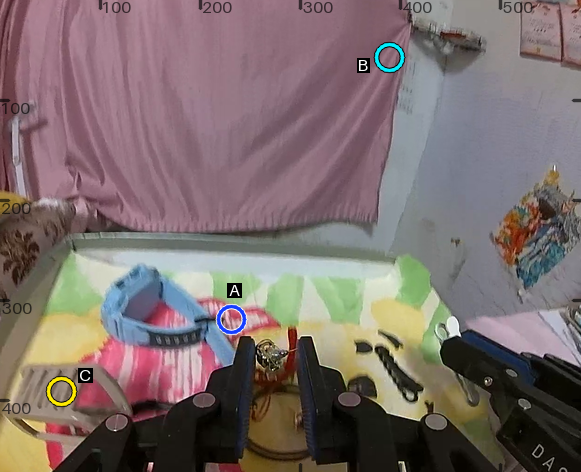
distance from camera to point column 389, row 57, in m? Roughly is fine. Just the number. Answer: 0.94
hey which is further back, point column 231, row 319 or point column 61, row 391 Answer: point column 231, row 319
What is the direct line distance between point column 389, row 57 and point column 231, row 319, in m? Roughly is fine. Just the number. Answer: 1.17
